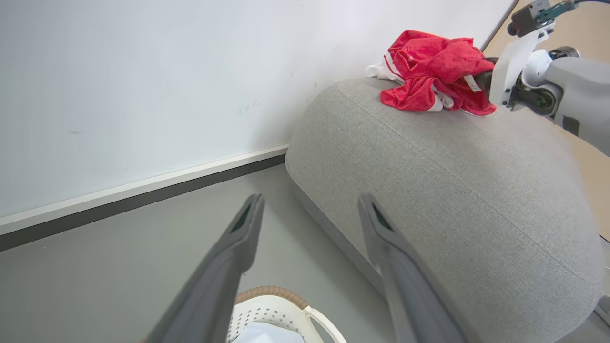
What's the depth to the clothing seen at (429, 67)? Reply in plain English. 38.6 cm.
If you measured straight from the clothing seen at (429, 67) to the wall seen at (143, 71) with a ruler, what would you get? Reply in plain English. Approximately 45.1 cm.
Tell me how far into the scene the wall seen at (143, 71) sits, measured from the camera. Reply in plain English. About 33.7 cm from the camera.
